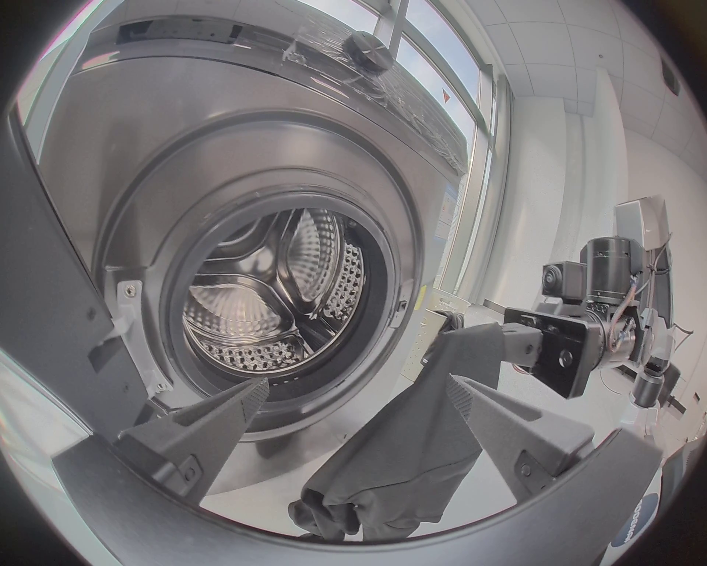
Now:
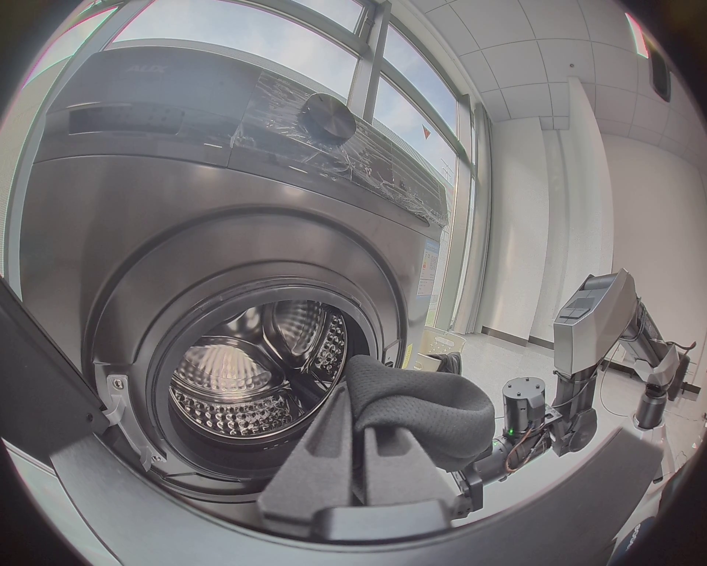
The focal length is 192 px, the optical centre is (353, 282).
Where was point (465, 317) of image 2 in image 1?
[468, 287]
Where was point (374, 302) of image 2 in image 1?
[396, 232]
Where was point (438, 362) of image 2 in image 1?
[443, 318]
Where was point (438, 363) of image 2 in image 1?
[444, 319]
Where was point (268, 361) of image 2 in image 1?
[279, 305]
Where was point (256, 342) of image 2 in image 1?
[268, 284]
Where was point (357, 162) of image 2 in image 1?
[392, 93]
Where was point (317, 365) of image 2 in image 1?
[326, 312]
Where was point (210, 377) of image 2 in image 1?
[220, 321]
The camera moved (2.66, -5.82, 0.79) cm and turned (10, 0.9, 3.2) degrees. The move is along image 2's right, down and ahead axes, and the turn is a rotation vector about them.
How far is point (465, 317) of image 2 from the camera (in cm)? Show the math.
Match in image 1: (468, 287)
Lens distortion: too large to triangulate
Depth by eye ≈ 192.6 cm
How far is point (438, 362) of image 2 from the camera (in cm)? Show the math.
Match in image 1: (443, 318)
Lens distortion: too large to triangulate
Depth by eye ≈ 62.7 cm
